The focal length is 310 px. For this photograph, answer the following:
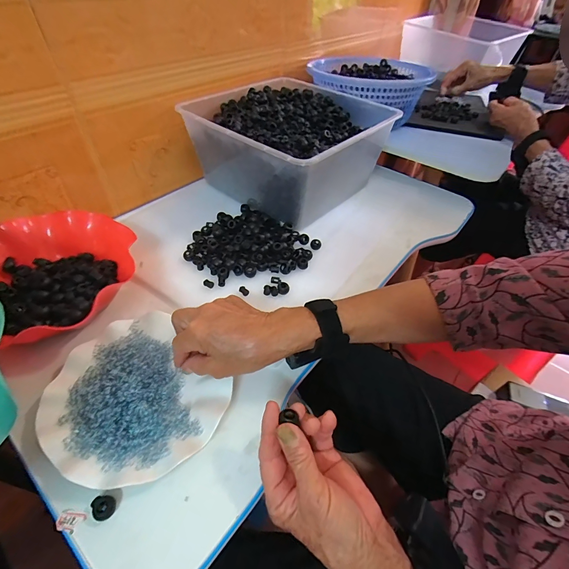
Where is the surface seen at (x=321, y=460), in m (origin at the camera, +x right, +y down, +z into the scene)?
(0.034, 0.161, 0.287)

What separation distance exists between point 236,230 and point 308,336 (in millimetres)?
277

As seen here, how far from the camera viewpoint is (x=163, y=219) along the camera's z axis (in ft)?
1.817

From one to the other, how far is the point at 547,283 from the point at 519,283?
0.064 ft

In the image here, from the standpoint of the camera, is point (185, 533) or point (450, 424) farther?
point (450, 424)

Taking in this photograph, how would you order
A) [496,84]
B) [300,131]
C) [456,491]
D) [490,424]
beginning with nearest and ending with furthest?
[456,491]
[490,424]
[300,131]
[496,84]

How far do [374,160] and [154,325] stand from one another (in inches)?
22.99

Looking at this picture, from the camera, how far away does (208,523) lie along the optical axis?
0.275 m

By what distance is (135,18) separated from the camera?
0.445 m

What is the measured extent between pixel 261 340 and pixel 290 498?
0.133 metres

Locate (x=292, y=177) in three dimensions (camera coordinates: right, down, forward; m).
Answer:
(0.012, -0.155, 0.456)

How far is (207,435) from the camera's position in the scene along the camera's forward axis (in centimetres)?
30.0

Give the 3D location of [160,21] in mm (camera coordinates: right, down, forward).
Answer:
(-186, -394, 470)

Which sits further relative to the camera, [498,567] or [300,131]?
[300,131]

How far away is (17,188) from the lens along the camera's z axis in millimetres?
444

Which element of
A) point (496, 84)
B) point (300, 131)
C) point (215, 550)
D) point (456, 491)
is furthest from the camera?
point (496, 84)

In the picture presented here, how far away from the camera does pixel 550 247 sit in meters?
0.689

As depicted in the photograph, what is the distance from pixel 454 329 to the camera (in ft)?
1.012

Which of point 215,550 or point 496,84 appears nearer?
point 215,550

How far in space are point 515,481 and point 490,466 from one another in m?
0.056

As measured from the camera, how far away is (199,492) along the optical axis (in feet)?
0.947

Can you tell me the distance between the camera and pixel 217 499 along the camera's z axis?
28.5cm

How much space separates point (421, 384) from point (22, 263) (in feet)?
2.020
